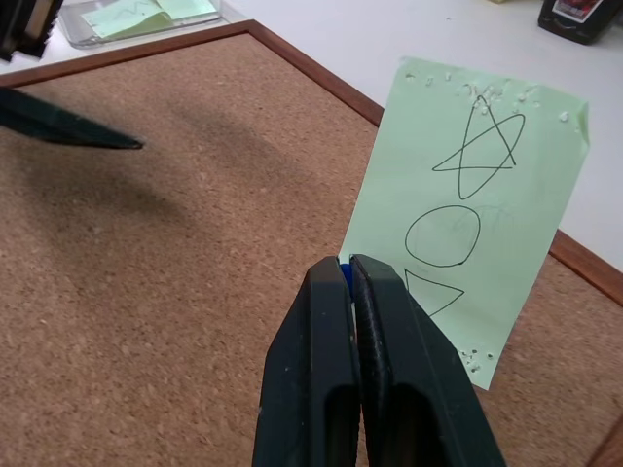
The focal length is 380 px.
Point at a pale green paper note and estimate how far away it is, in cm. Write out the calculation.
Location: (468, 242)
Endpoints: (365, 179), (547, 249)
Span in pixels = sqrt((547 - 365)**2 + (249 - 179)**2) = 195 px
Real span ~ 5.2 cm
Distance = focal length * real span / span in pixels = 380 * 5.2 / 195 = 10.1 cm
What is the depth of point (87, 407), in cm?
13.3
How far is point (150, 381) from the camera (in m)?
0.140
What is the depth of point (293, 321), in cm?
7.5
